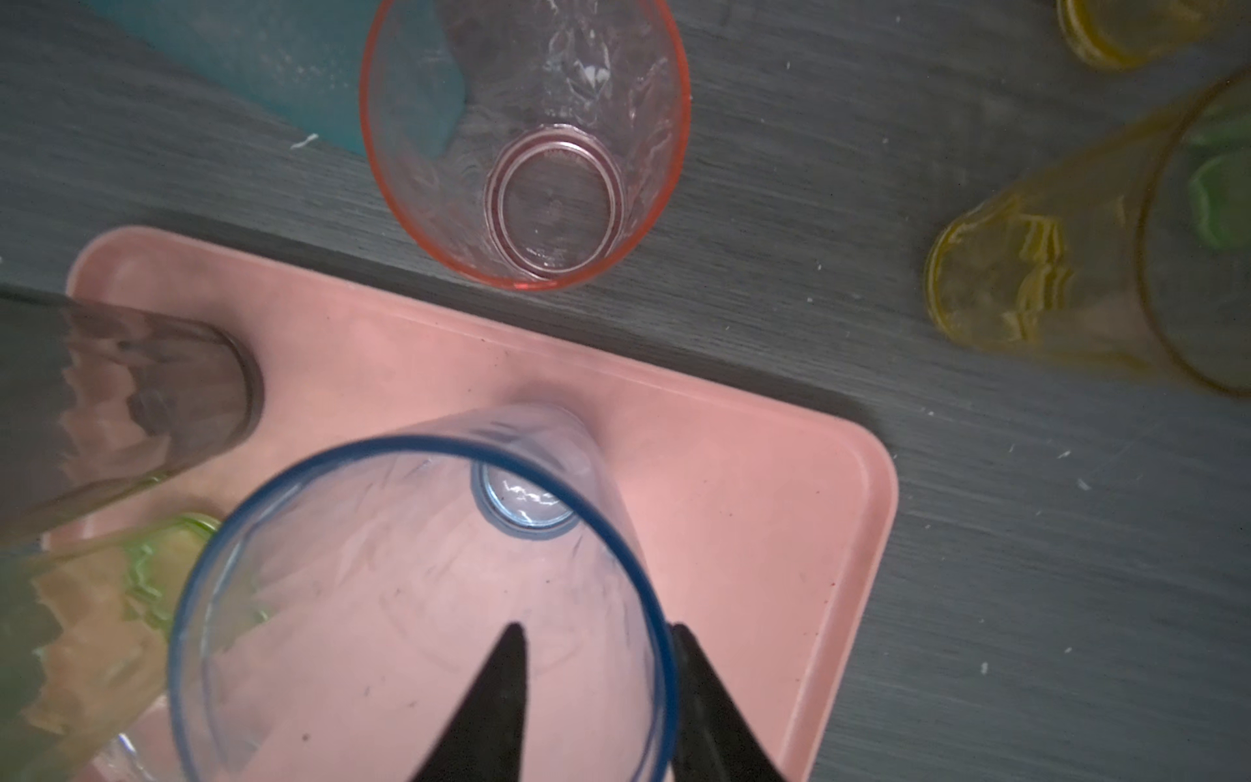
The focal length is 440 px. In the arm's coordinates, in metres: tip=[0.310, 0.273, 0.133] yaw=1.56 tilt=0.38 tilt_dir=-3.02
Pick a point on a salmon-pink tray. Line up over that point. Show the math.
Salmon-pink tray: at (758, 484)
Going straight down, the gripper lands at: (610, 483)
Error right in the picture ≈ 0.071 m
Error up in the picture ≈ -0.001 m
Picture right, in the arm's axes = (cos(yaw), sin(yaw)) = (cos(1.56), sin(1.56)) = (0.011, 1.000)
Picture up, in the arm's axes = (-sin(yaw), cos(yaw)) = (-1.000, 0.011)
Move = error right × picture right + error up × picture up = 0.071 × (0.011, 1.000) + (-0.001) × (-1.000, 0.011) = (0.002, 0.071) m
New position = tip + move = (0.310, 0.273) + (0.002, 0.071) = (0.312, 0.344) m
Distance to move = √(0.002² + 0.071²) = 0.071 m
Lined up already (within 0.02 m)? 0.071 ≥ 0.02, so no
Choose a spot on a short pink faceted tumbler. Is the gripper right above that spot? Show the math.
Short pink faceted tumbler: at (528, 188)
Going straight down, the gripper lands at: (610, 483)
Error right in the picture ≈ -0.036 m
Error up in the picture ≈ 0.129 m
Picture right, in the arm's axes = (cos(yaw), sin(yaw)) = (cos(1.56), sin(1.56)) = (0.011, 1.000)
Picture up, in the arm's axes = (-sin(yaw), cos(yaw)) = (-1.000, 0.011)
Move = error right × picture right + error up × picture up = -0.036 × (0.011, 1.000) + 0.129 × (-1.000, 0.011) = (-0.129, -0.035) m
New position = tip + move = (0.310, 0.273) + (-0.129, -0.035) = (0.181, 0.238) m
Distance to move = √((-0.129)² + (-0.035)²) = 0.134 m
Lined up (within 0.02 m)? 0.134 ≥ 0.02, so no
